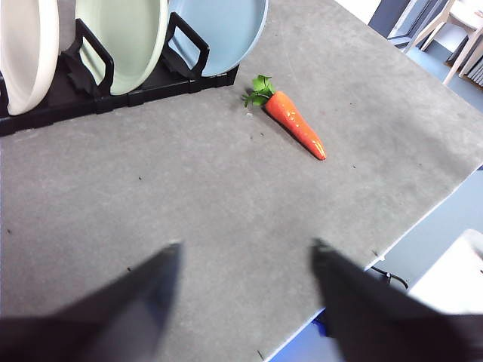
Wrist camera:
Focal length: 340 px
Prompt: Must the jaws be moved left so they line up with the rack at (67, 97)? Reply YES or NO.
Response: YES

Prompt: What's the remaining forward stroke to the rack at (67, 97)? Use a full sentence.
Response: Ignoring sideways offset, the rack at (67, 97) is ahead of the fingertips along the tool axis by 0.37 m.

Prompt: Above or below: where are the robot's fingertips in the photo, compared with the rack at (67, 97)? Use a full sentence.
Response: The robot's fingertips appear below the rack at (67, 97) in the photo.

